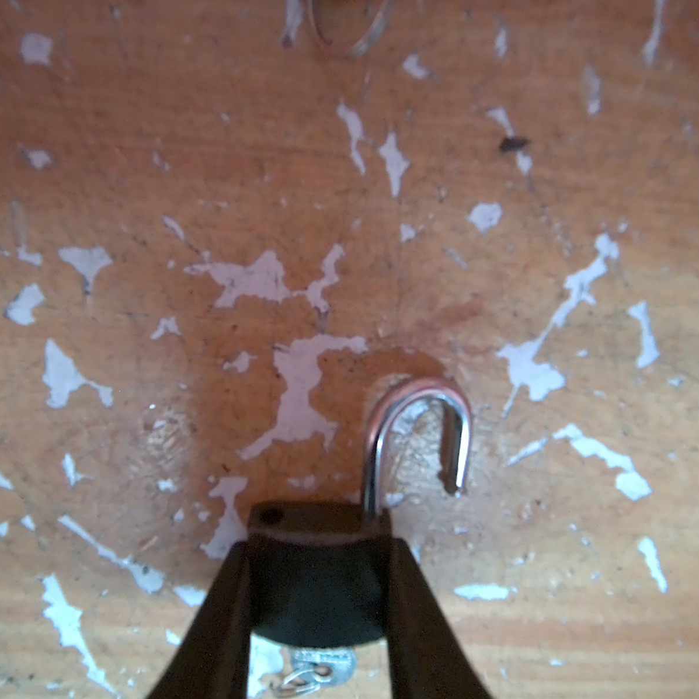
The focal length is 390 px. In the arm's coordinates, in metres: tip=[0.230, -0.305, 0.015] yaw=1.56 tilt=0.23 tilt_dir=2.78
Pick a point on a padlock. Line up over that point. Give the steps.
Padlock: pixel (315, 607)
Spot straight below the gripper: (311, 564)
Gap right in the picture ≈ 0.000 m
Gap up in the picture ≈ -0.001 m
Picture right, in the arm's axes = (cos(yaw), sin(yaw)) = (cos(1.56), sin(1.56)) = (0.011, 1.000)
Picture up, in the arm's axes = (-sin(yaw), cos(yaw)) = (-1.000, 0.011)
Move = gap right × picture right + gap up × picture up = 0.000 × (0.011, 1.000) + (-0.001) × (-1.000, 0.011) = (0.001, 0.000) m
New position = tip + move = (0.230, -0.305) + (0.001, 0.000) = (0.231, -0.305) m
Length of the move = √(0.001² + 0.000²) = 0.001 m
Lined up already (within 0.02 m)? 0.001 < 0.02, so yes
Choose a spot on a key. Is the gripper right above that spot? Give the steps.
Key: pixel (317, 665)
Spot straight below the gripper: (311, 564)
Gap right in the picture ≈ 0.002 m
Gap up in the picture ≈ -0.033 m
Picture right, in the arm's axes = (cos(yaw), sin(yaw)) = (cos(1.56), sin(1.56)) = (0.011, 1.000)
Picture up, in the arm's axes = (-sin(yaw), cos(yaw)) = (-1.000, 0.011)
Move = gap right × picture right + gap up × picture up = 0.002 × (0.011, 1.000) + (-0.033) × (-1.000, 0.011) = (0.033, 0.002) m
New position = tip + move = (0.230, -0.305) + (0.033, 0.002) = (0.263, -0.303) m
Length of the move = √(0.033² + 0.002²) = 0.033 m
Lined up (within 0.02 m)? 0.033 ≥ 0.02, so no
